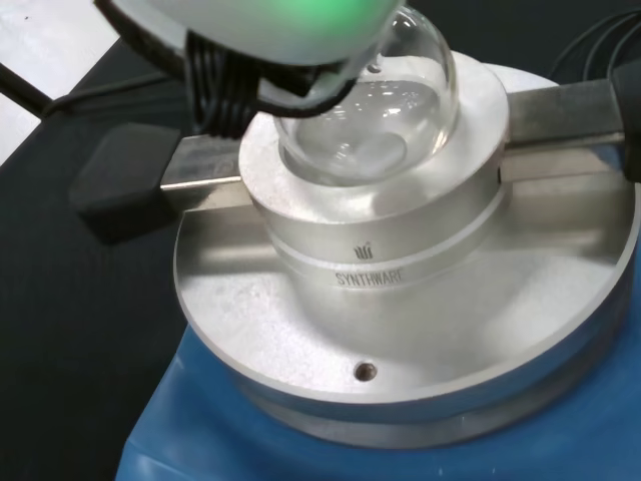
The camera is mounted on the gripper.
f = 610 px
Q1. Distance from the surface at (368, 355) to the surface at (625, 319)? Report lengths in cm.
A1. 8.0 centimetres.

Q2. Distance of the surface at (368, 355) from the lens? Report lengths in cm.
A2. 15.8 centimetres.

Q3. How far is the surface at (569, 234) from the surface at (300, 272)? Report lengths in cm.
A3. 7.5 centimetres.

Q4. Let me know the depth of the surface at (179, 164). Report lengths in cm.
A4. 19.7 centimetres.

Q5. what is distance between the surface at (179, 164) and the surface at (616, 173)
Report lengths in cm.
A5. 13.1 centimetres.

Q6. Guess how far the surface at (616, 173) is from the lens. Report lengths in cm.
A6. 17.6 centimetres.

